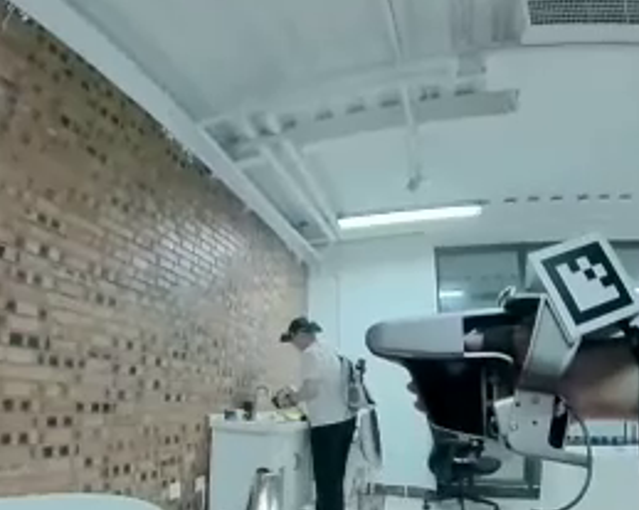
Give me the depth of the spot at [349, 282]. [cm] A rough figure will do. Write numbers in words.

four hundred sixty-eight centimetres

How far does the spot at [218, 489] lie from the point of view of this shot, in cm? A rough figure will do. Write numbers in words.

two hundred eleven centimetres

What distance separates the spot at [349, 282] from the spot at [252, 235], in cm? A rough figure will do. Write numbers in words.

one hundred seventy centimetres

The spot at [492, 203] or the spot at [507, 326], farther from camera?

the spot at [492, 203]

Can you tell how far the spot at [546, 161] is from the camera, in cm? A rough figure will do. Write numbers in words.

three hundred forty-two centimetres

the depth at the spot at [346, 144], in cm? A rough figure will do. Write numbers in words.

three hundred forty-one centimetres

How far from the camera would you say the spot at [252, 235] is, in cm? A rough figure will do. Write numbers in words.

three hundred thirty-seven centimetres

